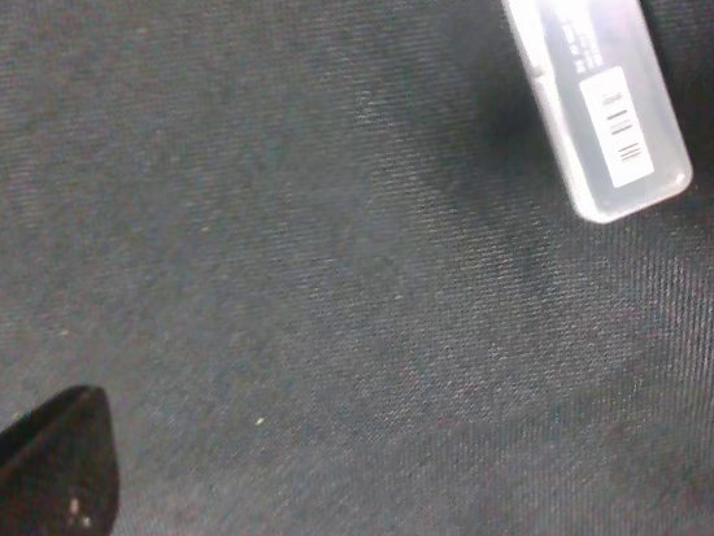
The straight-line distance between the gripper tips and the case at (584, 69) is 14.6 cm.
